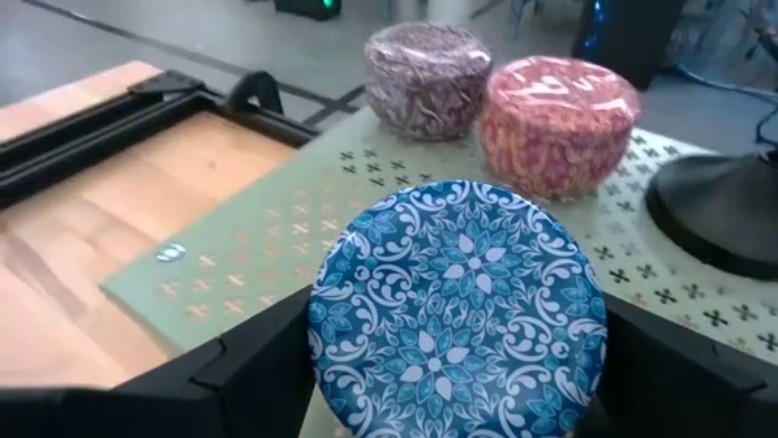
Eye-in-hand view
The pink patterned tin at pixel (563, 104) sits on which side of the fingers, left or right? The side of the gripper that the pink patterned tin at pixel (563, 104) is on is the right.
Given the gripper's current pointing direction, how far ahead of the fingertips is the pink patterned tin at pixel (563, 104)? The pink patterned tin at pixel (563, 104) lies ahead of the gripper tips, along the gripper axis, by 7.9 cm.
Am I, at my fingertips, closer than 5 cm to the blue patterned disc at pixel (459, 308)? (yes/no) Yes.
